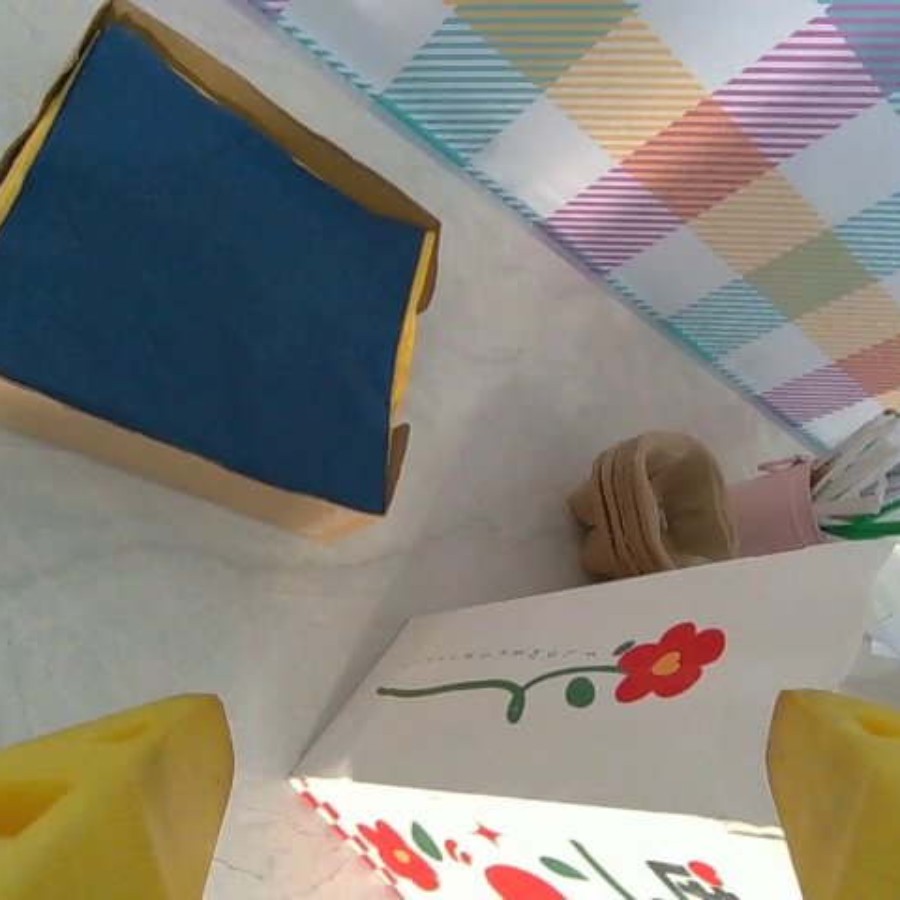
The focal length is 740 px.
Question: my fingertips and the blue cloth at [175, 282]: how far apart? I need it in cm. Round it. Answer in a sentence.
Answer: The distance from the fingertips to the blue cloth at [175, 282] is 33 cm.

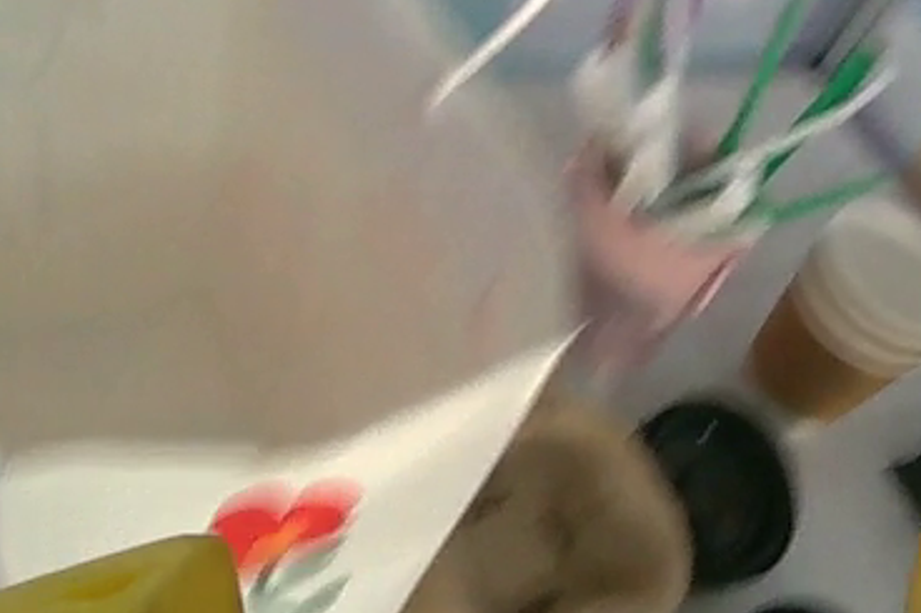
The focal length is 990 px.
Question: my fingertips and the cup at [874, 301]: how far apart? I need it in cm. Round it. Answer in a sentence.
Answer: The distance from the fingertips to the cup at [874, 301] is 43 cm.

